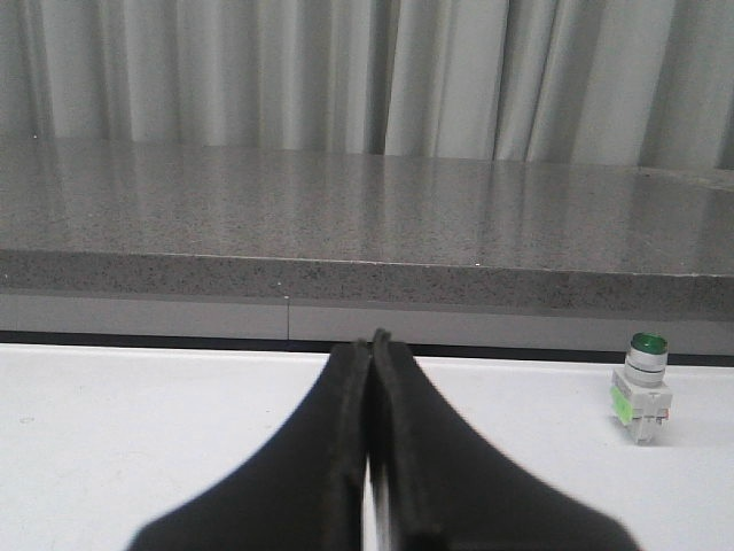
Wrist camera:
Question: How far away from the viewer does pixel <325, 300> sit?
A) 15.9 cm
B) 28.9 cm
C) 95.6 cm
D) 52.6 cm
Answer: D

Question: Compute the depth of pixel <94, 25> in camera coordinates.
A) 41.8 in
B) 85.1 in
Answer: A

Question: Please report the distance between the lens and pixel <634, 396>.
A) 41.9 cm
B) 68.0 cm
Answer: A

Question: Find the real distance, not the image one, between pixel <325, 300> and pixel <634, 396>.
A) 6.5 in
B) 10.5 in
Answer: B

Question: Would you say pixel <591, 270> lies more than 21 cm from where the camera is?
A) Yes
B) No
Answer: A

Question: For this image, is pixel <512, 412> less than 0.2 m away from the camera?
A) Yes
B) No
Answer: B

